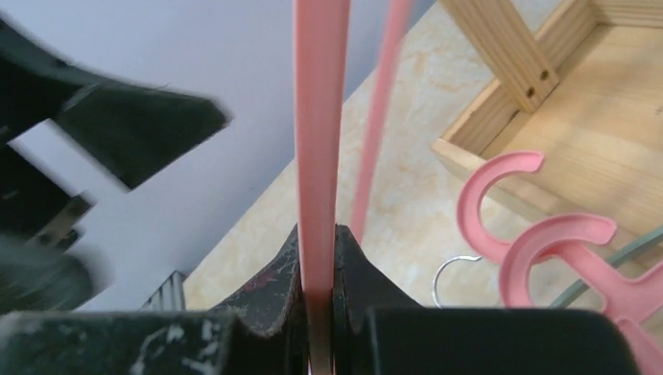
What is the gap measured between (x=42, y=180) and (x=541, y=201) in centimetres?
31.7

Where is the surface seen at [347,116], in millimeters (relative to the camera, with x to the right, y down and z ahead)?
(27, -118, 684)

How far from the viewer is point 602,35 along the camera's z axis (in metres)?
0.416

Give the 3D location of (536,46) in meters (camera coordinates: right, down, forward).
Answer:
(0.198, -0.136, 0.389)

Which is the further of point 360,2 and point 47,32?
point 360,2

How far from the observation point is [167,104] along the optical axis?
174mm

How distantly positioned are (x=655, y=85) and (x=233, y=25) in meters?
0.553

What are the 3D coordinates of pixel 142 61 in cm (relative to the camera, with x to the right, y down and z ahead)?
(-28.4, -18.9, 62.0)

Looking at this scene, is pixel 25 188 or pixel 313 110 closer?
pixel 313 110

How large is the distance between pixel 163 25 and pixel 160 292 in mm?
469

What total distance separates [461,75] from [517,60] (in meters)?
0.161

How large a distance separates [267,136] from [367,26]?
10.36 inches

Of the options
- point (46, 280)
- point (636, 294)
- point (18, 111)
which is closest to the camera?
point (46, 280)

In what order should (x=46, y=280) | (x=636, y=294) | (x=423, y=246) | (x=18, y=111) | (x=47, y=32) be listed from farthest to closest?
(x=47, y=32), (x=423, y=246), (x=636, y=294), (x=18, y=111), (x=46, y=280)

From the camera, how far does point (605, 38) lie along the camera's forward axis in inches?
16.16

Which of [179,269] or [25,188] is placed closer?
[25,188]

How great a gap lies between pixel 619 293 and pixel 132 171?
253 mm

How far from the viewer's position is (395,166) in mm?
531

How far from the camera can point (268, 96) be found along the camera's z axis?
71.1 centimetres

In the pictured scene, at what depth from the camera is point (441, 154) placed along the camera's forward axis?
1.354ft

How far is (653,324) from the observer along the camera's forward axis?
0.874 ft

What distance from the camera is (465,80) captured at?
53.3 centimetres

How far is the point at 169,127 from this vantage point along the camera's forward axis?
0.594ft
